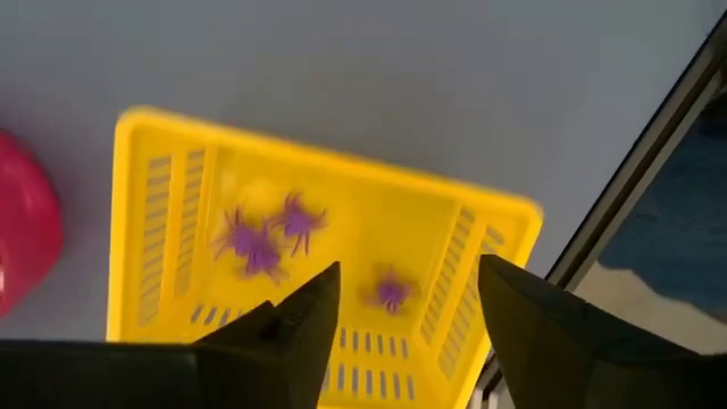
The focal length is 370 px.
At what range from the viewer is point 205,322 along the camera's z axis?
0.185 m

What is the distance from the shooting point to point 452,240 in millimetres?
194

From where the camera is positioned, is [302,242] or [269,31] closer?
[269,31]

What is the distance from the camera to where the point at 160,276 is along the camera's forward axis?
6.26 inches

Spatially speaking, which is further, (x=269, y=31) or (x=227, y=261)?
(x=227, y=261)

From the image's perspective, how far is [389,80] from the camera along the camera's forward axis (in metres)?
0.176

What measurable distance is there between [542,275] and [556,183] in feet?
0.183

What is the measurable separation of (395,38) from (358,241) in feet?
0.335

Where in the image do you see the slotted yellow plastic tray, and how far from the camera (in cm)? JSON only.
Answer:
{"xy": [170, 205], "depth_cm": 15.2}

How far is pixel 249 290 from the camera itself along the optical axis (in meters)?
0.200

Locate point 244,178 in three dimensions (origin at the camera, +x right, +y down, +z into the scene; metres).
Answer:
(-0.061, -0.015, 0.183)

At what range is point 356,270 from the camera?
0.203 m

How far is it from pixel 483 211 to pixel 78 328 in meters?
0.233

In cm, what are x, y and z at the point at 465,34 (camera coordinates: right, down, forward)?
(4.6, -8.1, 17.1)

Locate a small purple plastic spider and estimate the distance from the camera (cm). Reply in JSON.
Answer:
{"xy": [391, 292], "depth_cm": 20.4}

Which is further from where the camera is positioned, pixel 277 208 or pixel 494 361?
pixel 494 361

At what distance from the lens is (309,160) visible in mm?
126

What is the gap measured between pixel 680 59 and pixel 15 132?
0.325 metres

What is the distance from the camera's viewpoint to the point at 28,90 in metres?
0.168
